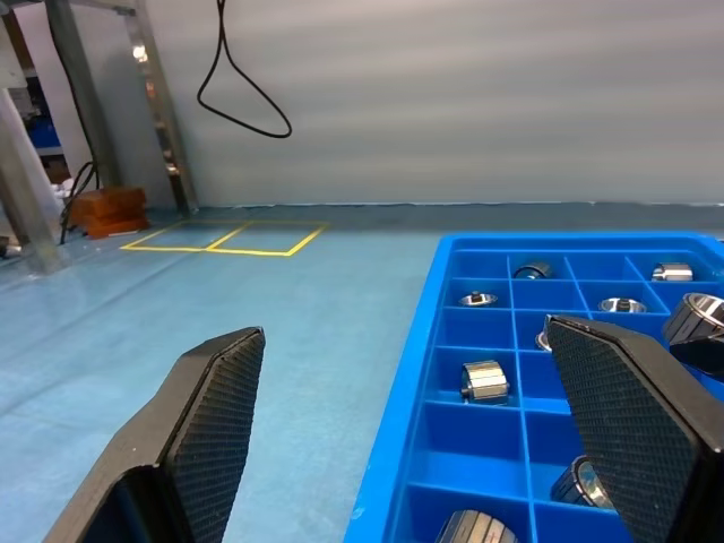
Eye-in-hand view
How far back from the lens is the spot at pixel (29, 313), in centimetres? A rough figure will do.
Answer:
49 centimetres.
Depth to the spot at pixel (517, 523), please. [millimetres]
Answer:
173 millimetres.
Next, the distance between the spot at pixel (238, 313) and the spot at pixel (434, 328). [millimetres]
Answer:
236 millimetres.
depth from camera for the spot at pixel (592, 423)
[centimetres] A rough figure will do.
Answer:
9 centimetres.
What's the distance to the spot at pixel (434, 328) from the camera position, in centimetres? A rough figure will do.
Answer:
29 centimetres.
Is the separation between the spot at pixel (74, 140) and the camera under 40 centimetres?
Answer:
No.
